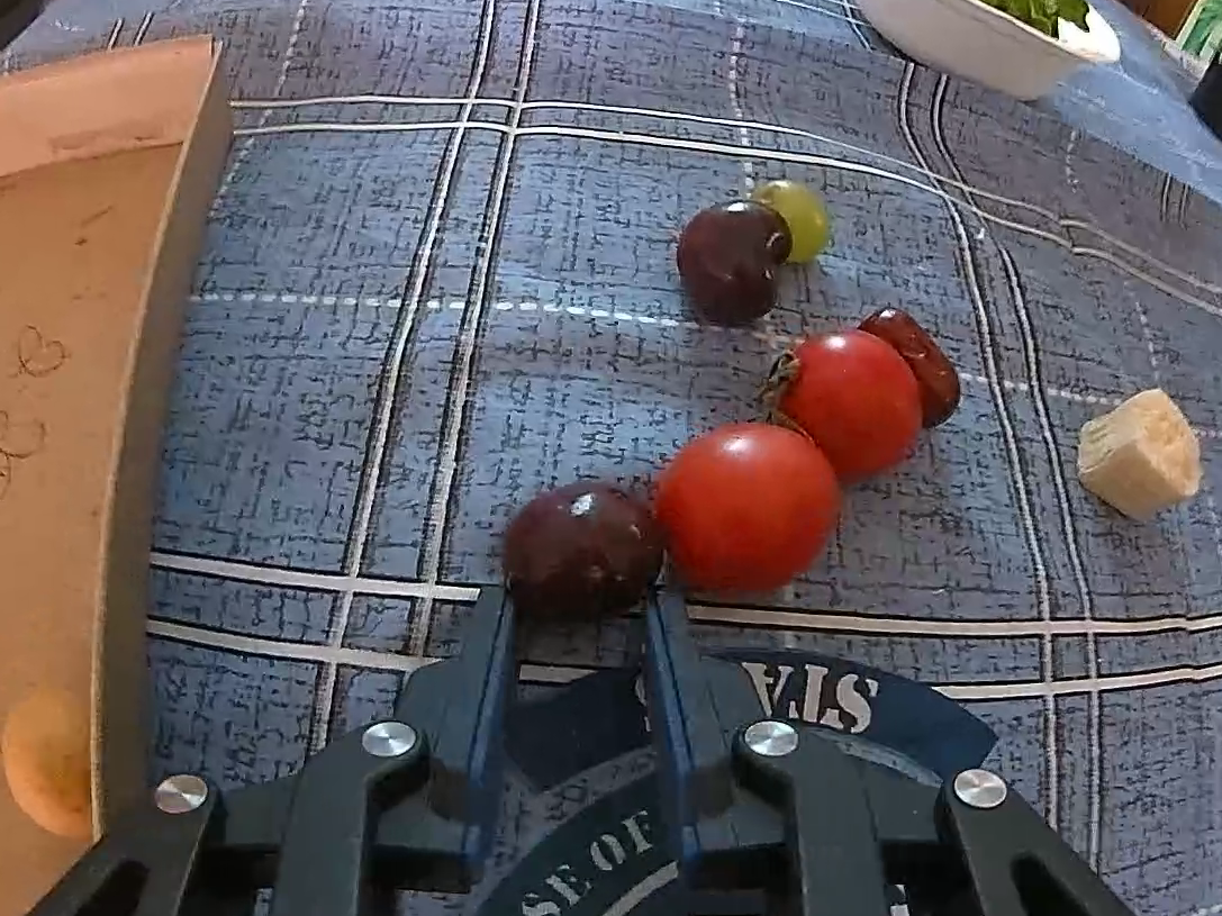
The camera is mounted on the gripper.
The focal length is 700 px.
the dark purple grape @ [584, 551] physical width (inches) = 1.1
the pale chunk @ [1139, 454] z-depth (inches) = 5.3
